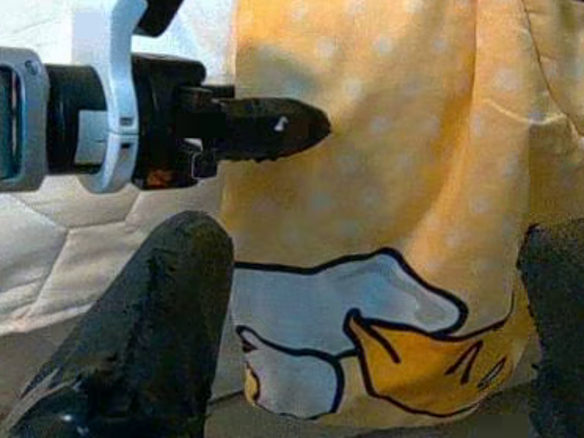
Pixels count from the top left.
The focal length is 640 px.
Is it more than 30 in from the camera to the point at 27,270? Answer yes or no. No
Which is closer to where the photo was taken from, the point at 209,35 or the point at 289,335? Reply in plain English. The point at 209,35.
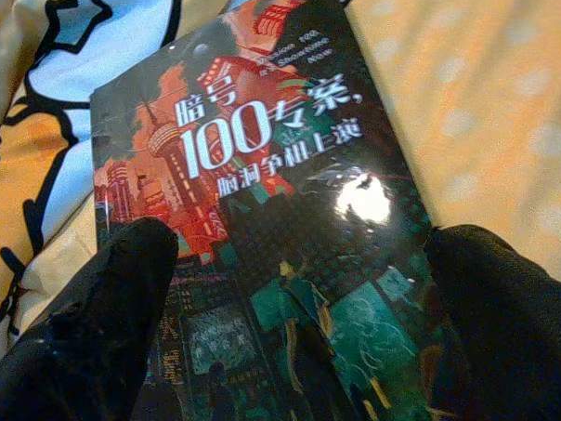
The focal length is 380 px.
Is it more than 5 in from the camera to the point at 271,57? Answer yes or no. Yes
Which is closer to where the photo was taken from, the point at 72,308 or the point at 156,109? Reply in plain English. The point at 72,308.
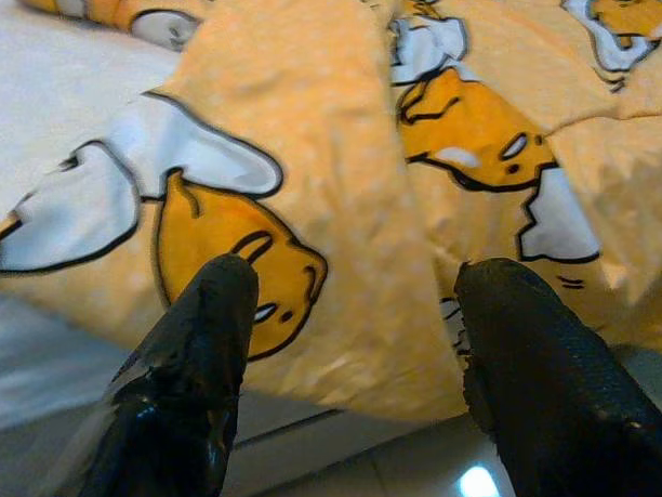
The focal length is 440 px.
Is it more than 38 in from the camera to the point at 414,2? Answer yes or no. No
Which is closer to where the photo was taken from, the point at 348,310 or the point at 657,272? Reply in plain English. The point at 348,310.
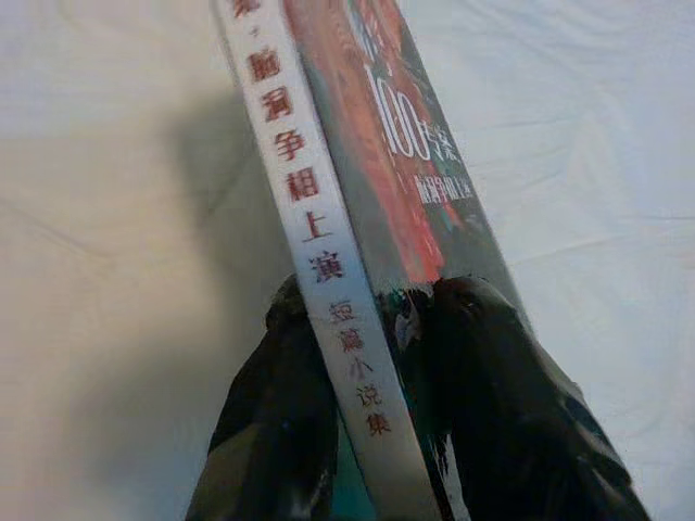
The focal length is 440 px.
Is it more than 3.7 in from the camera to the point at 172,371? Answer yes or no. Yes
